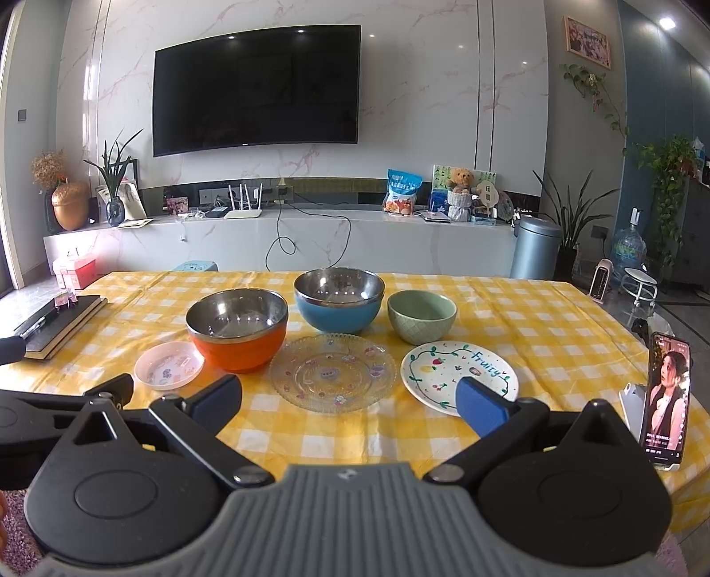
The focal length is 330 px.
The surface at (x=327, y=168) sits 1.759 meters from the camera.
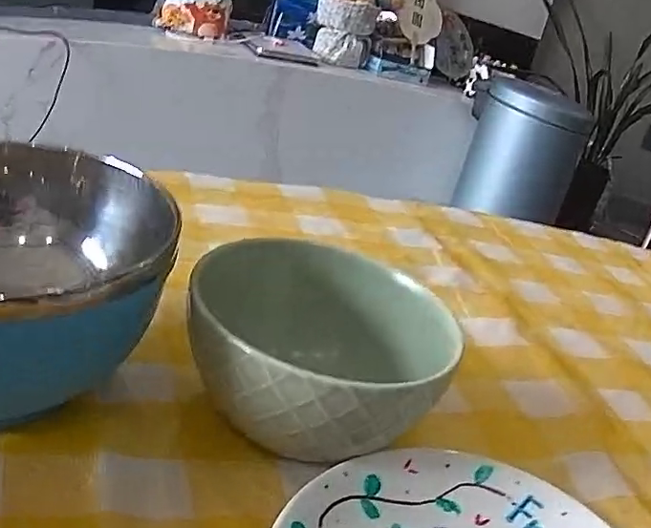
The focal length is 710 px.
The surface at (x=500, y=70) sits 1.730 meters from the camera.
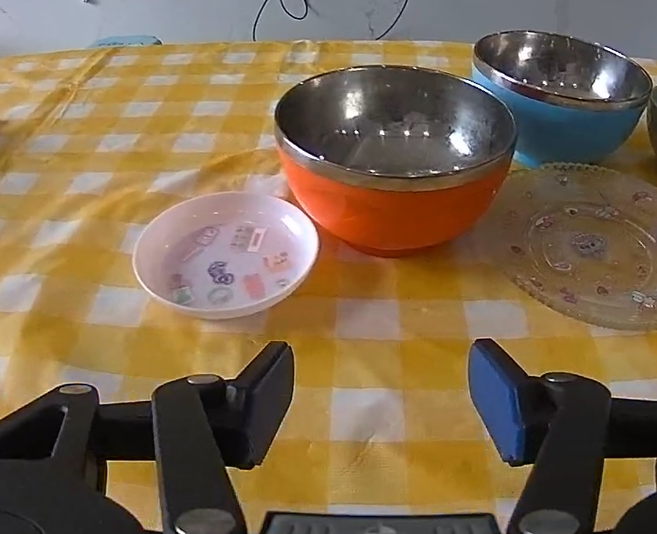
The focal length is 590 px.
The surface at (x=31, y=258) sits 0.313 meters from the camera.
